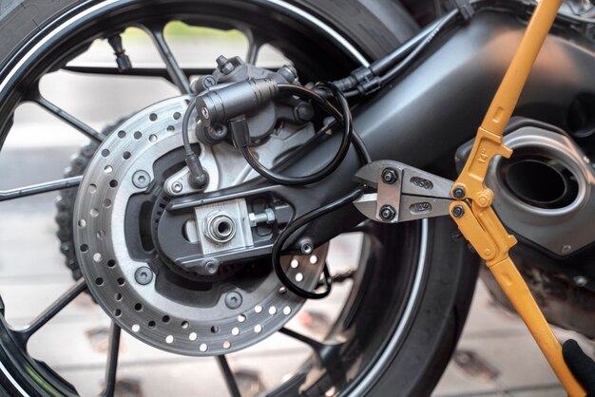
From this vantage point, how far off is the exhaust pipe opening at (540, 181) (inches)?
about 40.5 in

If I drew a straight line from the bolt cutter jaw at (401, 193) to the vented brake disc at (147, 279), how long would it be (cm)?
about 23.8 cm

